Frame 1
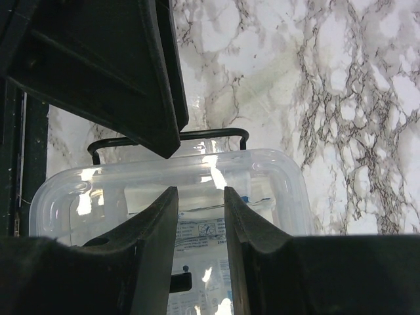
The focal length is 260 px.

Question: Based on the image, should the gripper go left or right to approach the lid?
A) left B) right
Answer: A)

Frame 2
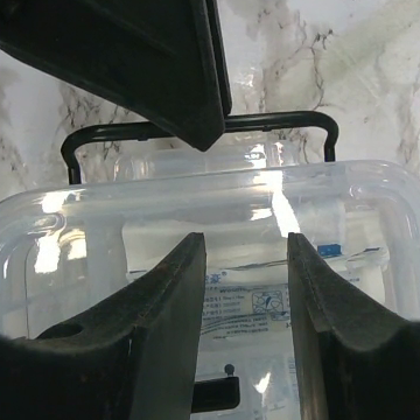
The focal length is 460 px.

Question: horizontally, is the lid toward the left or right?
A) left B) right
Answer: A)

